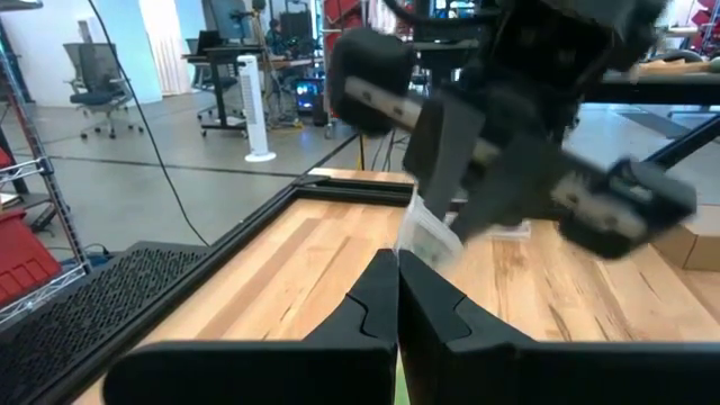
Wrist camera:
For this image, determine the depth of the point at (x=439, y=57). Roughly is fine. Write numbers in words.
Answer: nine hundred seventy millimetres
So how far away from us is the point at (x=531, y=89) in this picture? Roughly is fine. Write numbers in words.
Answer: one hundred eighty-two millimetres
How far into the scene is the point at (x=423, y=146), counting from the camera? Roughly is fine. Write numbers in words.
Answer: one hundred ninety-one millimetres
